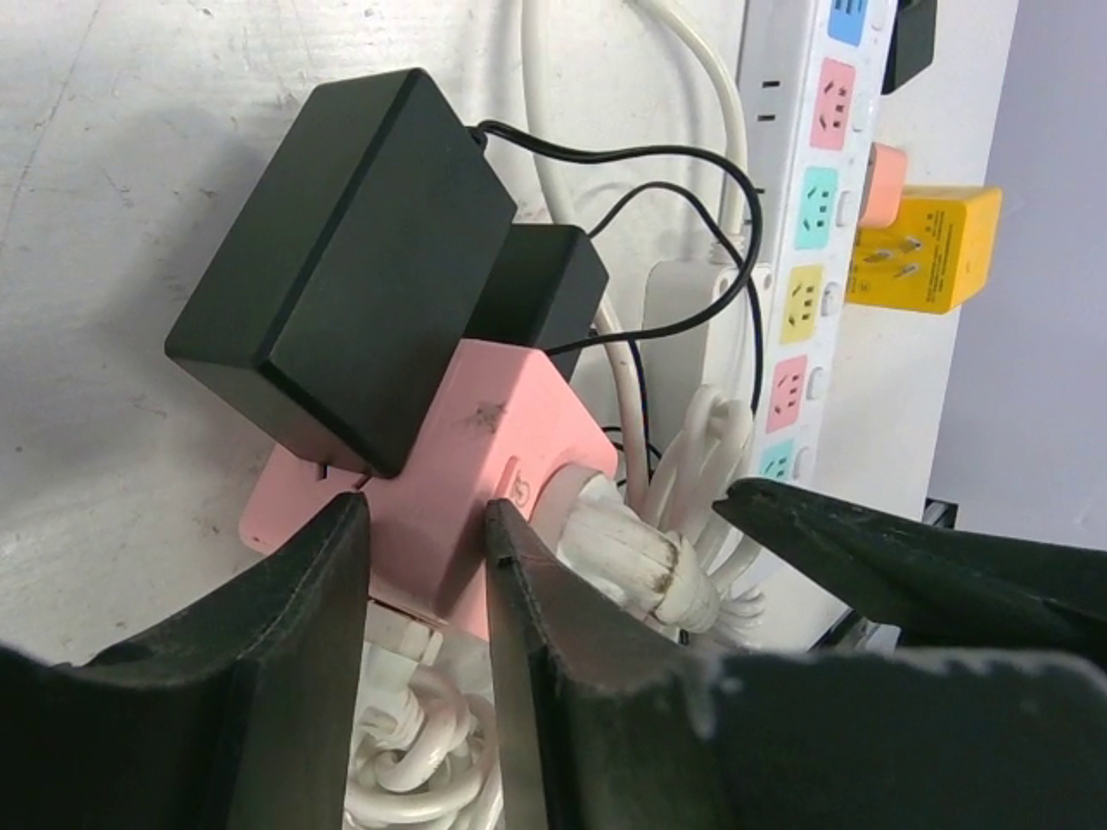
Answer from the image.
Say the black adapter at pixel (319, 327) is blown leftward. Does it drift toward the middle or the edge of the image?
the edge
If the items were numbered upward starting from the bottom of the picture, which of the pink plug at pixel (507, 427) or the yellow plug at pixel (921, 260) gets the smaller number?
the pink plug
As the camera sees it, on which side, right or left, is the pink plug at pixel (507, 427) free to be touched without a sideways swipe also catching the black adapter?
right
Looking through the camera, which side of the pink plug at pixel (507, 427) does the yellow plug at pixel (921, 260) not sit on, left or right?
left
